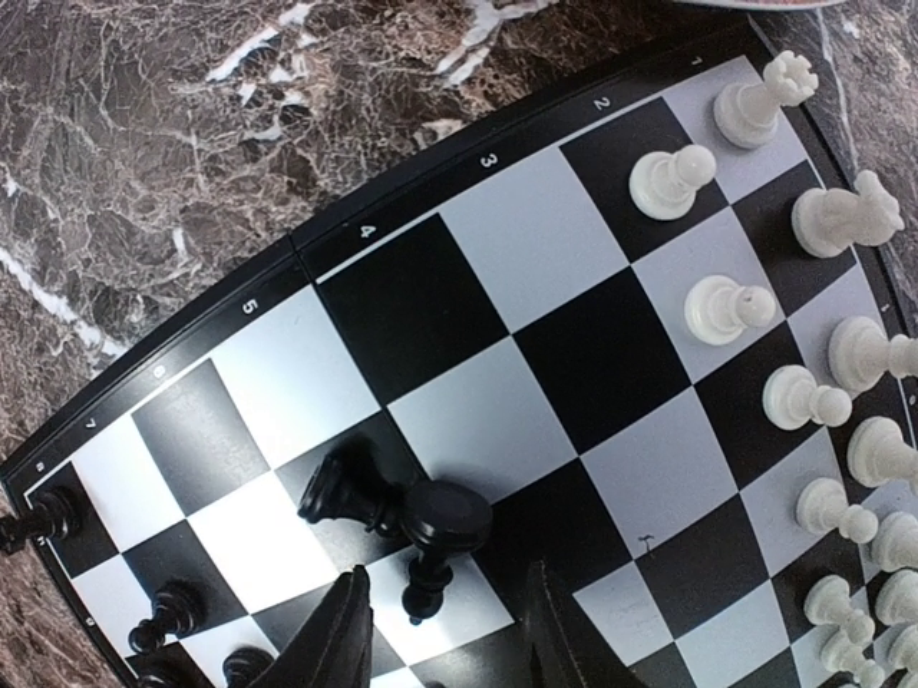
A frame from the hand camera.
gripper-frame offset to the board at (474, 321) (mm)? Answer in a sentence.
From the current fingertip position, the board is reached by moving 6 mm right, 46 mm up and 37 mm forward.

Give the two-axis move, ignoring depth, that centers the gripper on the black pawn at (177, 605). (in mm) Answer in a sentence.
Aiming the tool tip at the black pawn at (177, 605) without moving forward requires 75 mm left and 25 mm down.

